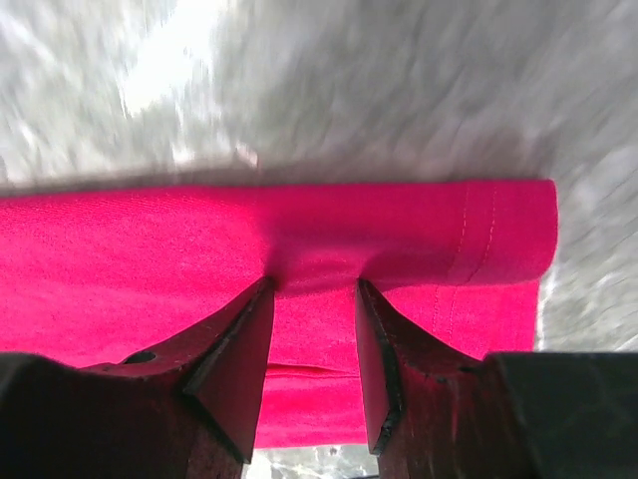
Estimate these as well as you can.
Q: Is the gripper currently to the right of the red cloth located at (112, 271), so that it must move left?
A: yes
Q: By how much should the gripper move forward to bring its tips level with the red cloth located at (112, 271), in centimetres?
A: 0.5 cm
